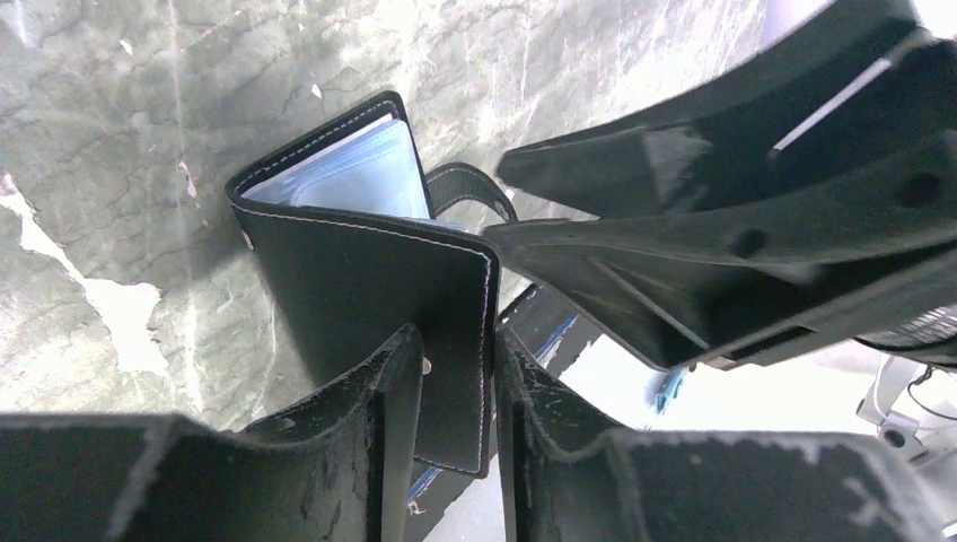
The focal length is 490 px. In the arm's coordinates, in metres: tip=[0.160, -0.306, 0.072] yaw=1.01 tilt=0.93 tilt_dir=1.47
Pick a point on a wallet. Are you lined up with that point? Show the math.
Wallet: at (374, 268)
Spot straight below the gripper: (457, 331)
Gap right in the picture ≈ -0.015 m
Gap up in the picture ≈ 0.022 m
Picture right, in the arm's axes = (cos(yaw), sin(yaw)) = (cos(1.01), sin(1.01)) = (0.532, 0.847)
Picture up, in the arm's axes = (-sin(yaw), cos(yaw)) = (-0.847, 0.532)
Move = gap right × picture right + gap up × picture up = -0.015 × (0.532, 0.847) + 0.022 × (-0.847, 0.532) = (-0.027, -0.001) m
New position = tip + move = (0.160, -0.306) + (-0.027, -0.001) = (0.133, -0.307) m
Length of the move = √((-0.027)² + (-0.001)²) = 0.027 m
Lined up (within 0.02 m)? 0.027 ≥ 0.02, so no
